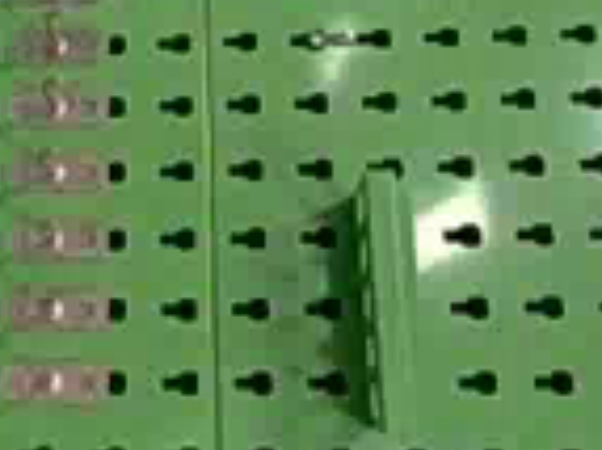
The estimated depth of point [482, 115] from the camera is seven hundred two millimetres.
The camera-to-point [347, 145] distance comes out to six hundred eighty-five millimetres.
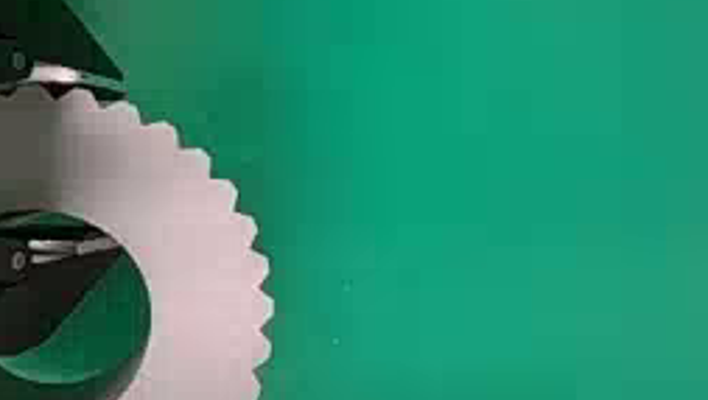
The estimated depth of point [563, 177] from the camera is two hundred ninety-nine millimetres.
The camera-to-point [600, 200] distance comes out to three hundred eight millimetres.
